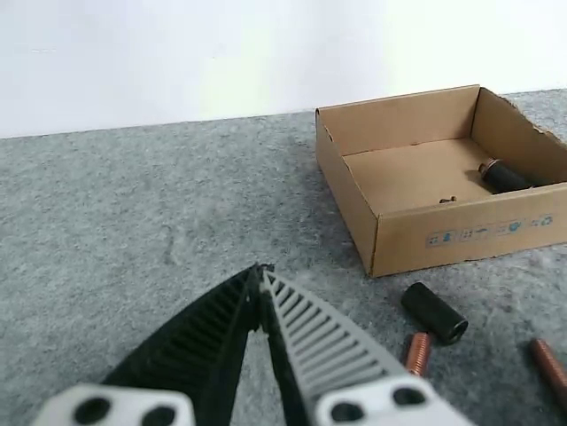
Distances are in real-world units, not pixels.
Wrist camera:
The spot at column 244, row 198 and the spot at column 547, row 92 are 35.2 centimetres apart.
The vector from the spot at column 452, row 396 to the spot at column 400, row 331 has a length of 4.1 centimetres.
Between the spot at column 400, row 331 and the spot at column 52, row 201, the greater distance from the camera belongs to the spot at column 52, row 201.
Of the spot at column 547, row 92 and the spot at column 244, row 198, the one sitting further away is the spot at column 547, row 92.
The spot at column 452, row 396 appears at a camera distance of 19.7 centimetres.
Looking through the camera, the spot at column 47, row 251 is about 29.8 centimetres away.
